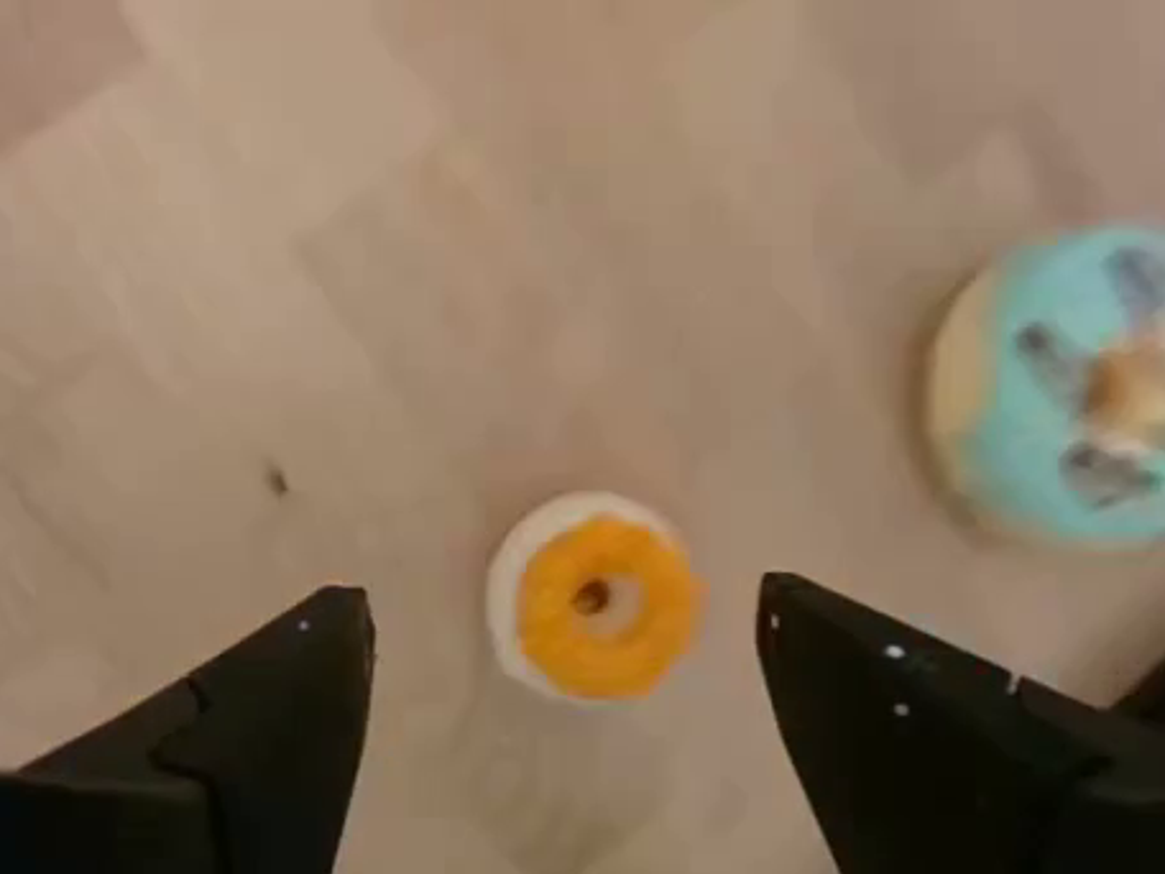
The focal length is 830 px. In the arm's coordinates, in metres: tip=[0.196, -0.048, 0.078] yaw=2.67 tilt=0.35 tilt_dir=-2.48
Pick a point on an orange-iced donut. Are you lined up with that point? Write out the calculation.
Orange-iced donut: at (599, 601)
Spot straight below the gripper: (477, 526)
Offset right in the picture: about 0.024 m
Offset up in the picture: about -0.015 m
Picture right, in the arm's axes = (cos(yaw), sin(yaw)) = (cos(2.67), sin(2.67)) = (-0.891, 0.454)
Picture up, in the arm's axes = (-sin(yaw), cos(yaw)) = (-0.454, -0.891)
Move = offset right * picture right + offset up * picture up = 0.024 * (-0.891, 0.454) + (-0.015) * (-0.454, -0.891) = (-0.015, 0.024) m
New position = tip + move = (0.196, -0.048) + (-0.015, 0.024) = (0.181, -0.024) m
Distance to move = sqrt((-0.015)^2 + 0.024^2) = 0.028 m
Lined up (within 0.02 m)? 0.028 >= 0.02, so no
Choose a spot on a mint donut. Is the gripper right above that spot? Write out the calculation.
Mint donut: at (1104, 384)
Spot straight below the gripper: (477, 526)
Offset right in the picture: about 0.137 m
Offset up in the picture: about 0.034 m
Picture right, in the arm's axes = (cos(yaw), sin(yaw)) = (cos(2.67), sin(2.67)) = (-0.891, 0.454)
Picture up, in the arm's axes = (-sin(yaw), cos(yaw)) = (-0.454, -0.891)
Move = offset right * picture right + offset up * picture up = 0.137 * (-0.891, 0.454) + 0.034 * (-0.454, -0.891) = (-0.138, 0.032) m
New position = tip + move = (0.196, -0.048) + (-0.138, 0.032) = (0.058, -0.016) m
Distance to move = sqrt((-0.138)^2 + 0.032^2) = 0.142 m
Lined up (within 0.02 m)? 0.142 >= 0.02, so no
